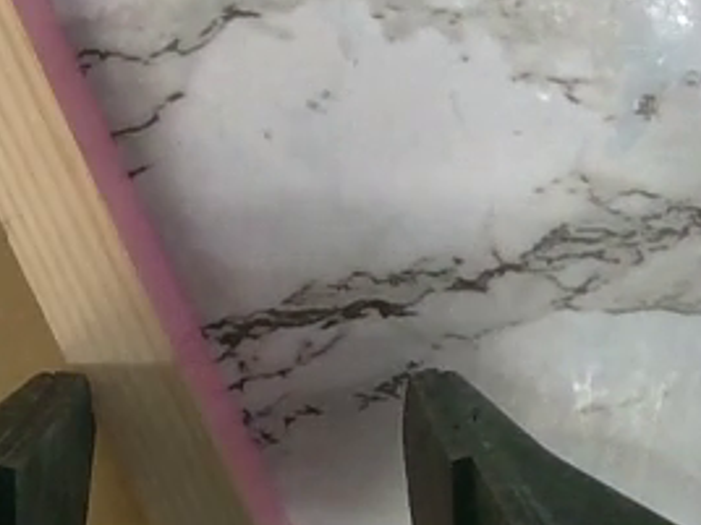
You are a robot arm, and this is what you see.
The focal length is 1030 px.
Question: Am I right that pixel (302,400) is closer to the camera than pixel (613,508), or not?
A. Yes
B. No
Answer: B. No

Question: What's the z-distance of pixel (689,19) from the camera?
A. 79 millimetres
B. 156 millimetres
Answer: B. 156 millimetres

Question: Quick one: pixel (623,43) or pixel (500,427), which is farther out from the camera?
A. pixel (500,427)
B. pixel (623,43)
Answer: B. pixel (623,43)

